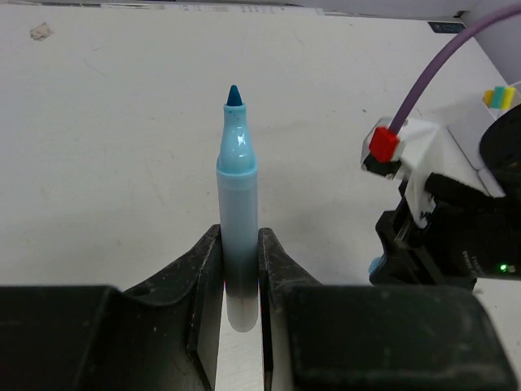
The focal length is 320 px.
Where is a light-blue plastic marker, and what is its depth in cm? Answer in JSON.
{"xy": [238, 159], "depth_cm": 10.4}
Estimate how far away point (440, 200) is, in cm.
24.0
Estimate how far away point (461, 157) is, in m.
0.520
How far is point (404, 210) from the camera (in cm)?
24.9
